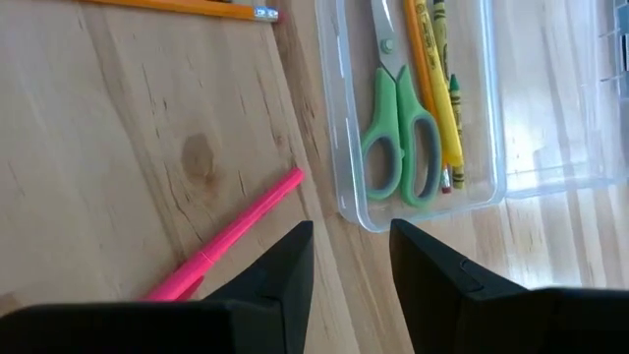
Tell me the distance from the camera to the surface at <194, 133>. Report lengths in mm. Answer in a sentence.
Answer:
Its depth is about 184mm.
Quick check: how far is the surface at <582, 115> from the surface at <601, 255>, in mm? Tell me briefly.
Answer:
~159mm
farther from camera: the surface at <80, 177> than the surface at <586, 157>? Return a boolean.
Answer:
False
Work out which of the surface at <601, 255> and the surface at <441, 124> is closer to the camera. Tell me briefly.
Answer:
The surface at <441, 124>.
closest to cam between the surface at <582, 115> and the surface at <3, 84>? Answer in a sentence.
Answer:
The surface at <3, 84> sits closer.
Measure how far the surface at <80, 177> and the surface at <194, 133> are from each other. Report lengths in mm. Tell me briefly.
Answer:
About 60mm, straight-line.
Measure how far the surface at <586, 157> and the surface at <3, 84> are from each other. Report lengths in mm. Tell me briefly.
Answer:
About 478mm apart.
